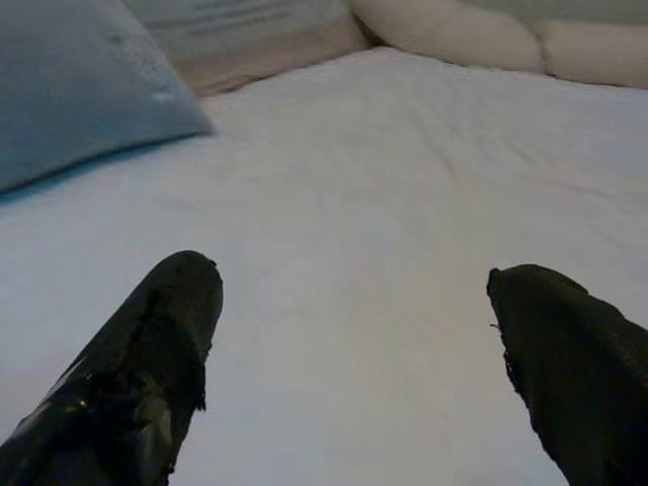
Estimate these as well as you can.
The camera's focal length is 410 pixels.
Query: Is it the case that the point at 22,218 is closer to the camera than the point at 570,398?
Result: no
Query: Is it the case that the point at 259,363 is closer to the camera than the point at 617,60?
Result: yes
Query: Is it the case that the point at 194,403 is closer to the camera than the point at 490,134?
Result: yes
Query: distance from the point at 595,274 to the point at 490,134?
Result: 331 mm
Query: I need to know if the point at 595,274 is closer than 150 mm to the camera.
Result: no
